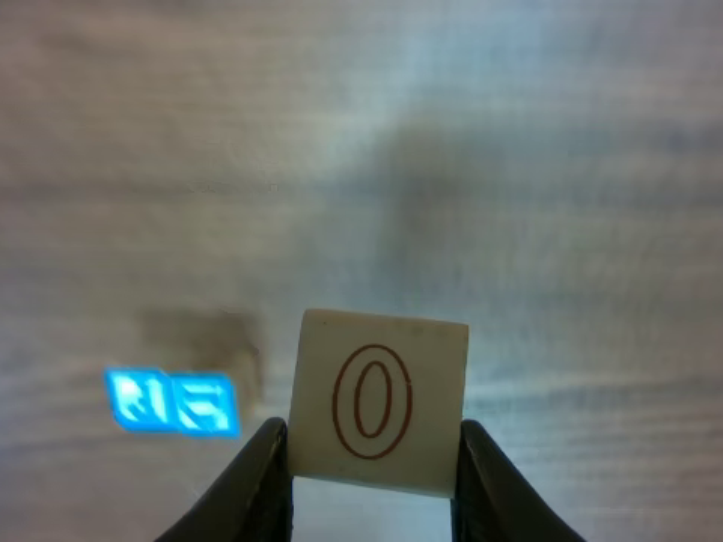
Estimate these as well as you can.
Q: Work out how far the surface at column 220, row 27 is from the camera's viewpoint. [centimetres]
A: 21.1
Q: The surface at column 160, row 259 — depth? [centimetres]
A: 24.2
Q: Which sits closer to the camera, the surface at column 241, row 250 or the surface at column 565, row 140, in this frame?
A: surface at column 565, row 140
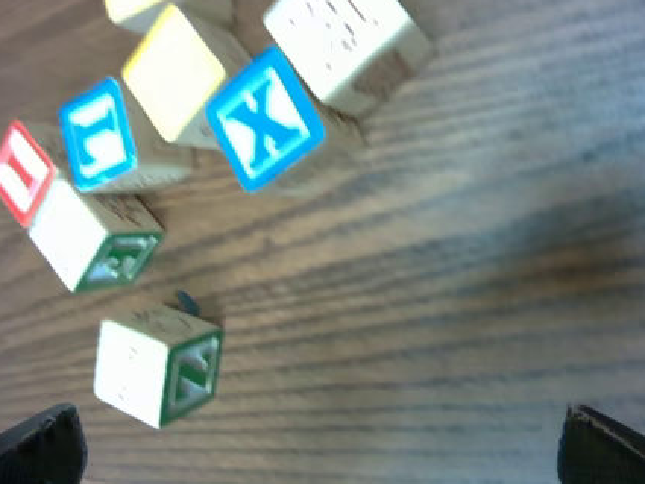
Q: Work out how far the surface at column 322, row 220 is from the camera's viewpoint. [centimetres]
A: 16.5
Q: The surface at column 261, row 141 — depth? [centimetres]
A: 13.7
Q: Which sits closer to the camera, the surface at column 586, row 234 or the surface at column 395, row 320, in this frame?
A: surface at column 586, row 234
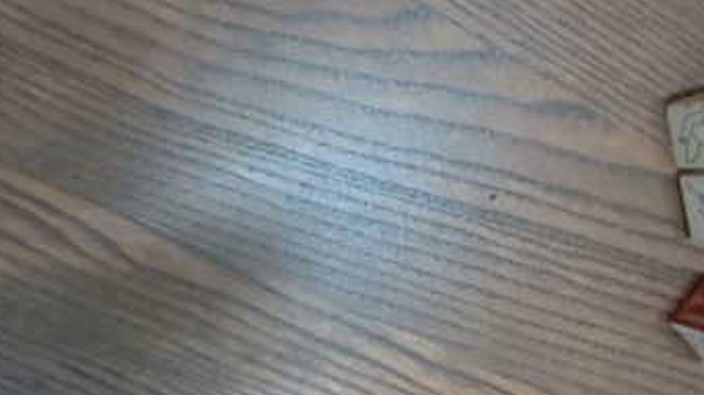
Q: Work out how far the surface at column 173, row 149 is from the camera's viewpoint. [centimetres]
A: 24.1
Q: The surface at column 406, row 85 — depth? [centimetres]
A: 26.4
